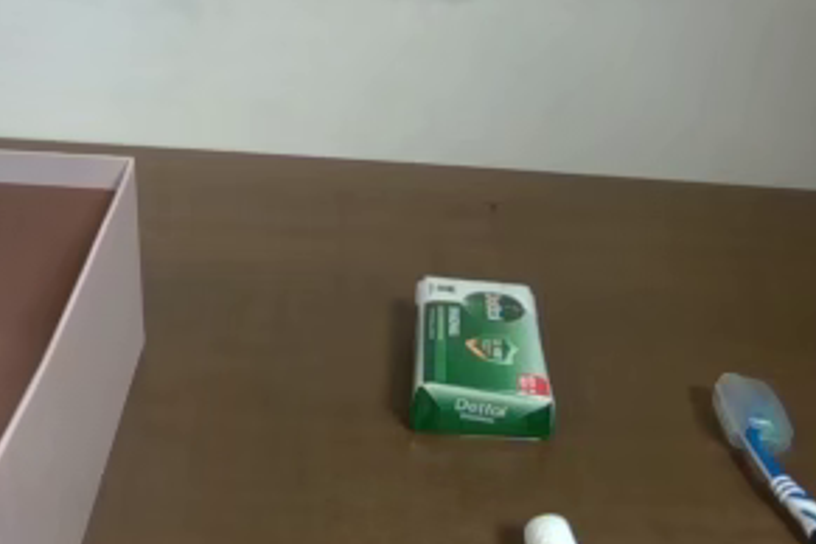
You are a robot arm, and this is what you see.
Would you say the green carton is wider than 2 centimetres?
Yes
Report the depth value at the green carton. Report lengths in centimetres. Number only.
37.9
